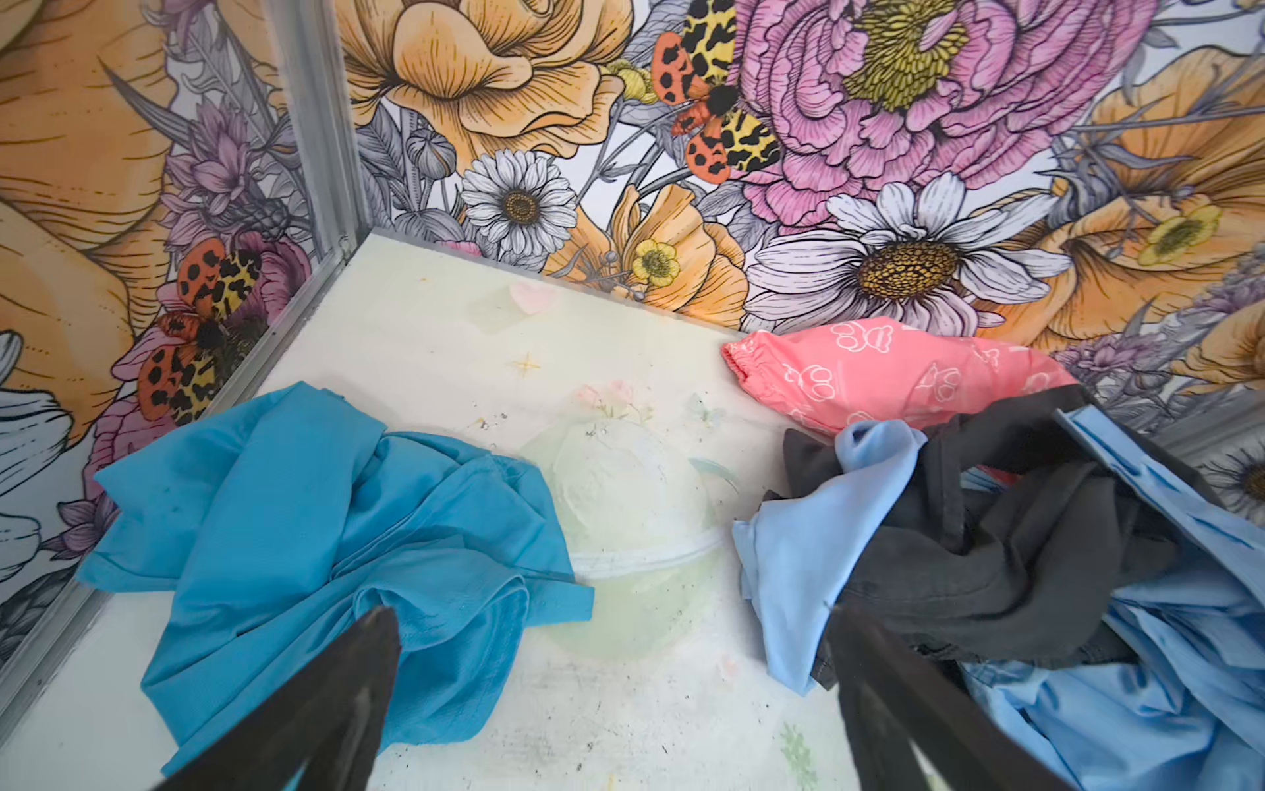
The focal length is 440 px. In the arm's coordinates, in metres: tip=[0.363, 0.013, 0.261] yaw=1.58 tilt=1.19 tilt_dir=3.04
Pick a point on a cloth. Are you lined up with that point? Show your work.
Cloth: at (296, 517)
Going straight down, the gripper lands at: (511, 742)
Gap right in the picture ≈ -0.145 m
Gap up in the picture ≈ 0.097 m
Picture right, in the arm's axes = (cos(yaw), sin(yaw)) = (cos(1.58), sin(1.58)) = (-0.009, 1.000)
Picture up, in the arm's axes = (-sin(yaw), cos(yaw)) = (-1.000, -0.009)
Move = gap right · picture right + gap up · picture up = -0.145 · (-0.009, 1.000) + 0.097 · (-1.000, -0.009) = (-0.096, -0.146) m
Target = tip + move = (0.363, 0.013) + (-0.096, -0.146) = (0.267, -0.133) m
Distance to move = √((-0.096)² + (-0.146)²) = 0.175 m
Lined up (within 0.02 m)? 0.175 ≥ 0.02, so no
